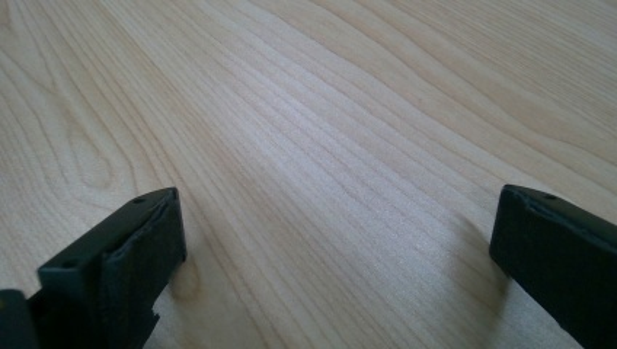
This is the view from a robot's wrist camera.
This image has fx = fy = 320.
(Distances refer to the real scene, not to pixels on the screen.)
| the spot at (565, 255) to the spot at (163, 274) straight line | 8.5 cm |
| Distance (the spot at (175, 48), the spot at (344, 275)) | 11.6 cm |
| the spot at (435, 41) or the spot at (163, 274) farther away | The spot at (435, 41) |
| farther from lens, the spot at (344, 275) or the spot at (175, 48) | The spot at (175, 48) |
